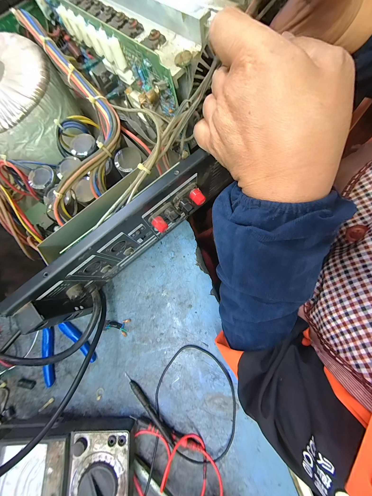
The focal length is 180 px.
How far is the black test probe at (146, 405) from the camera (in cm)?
27.3
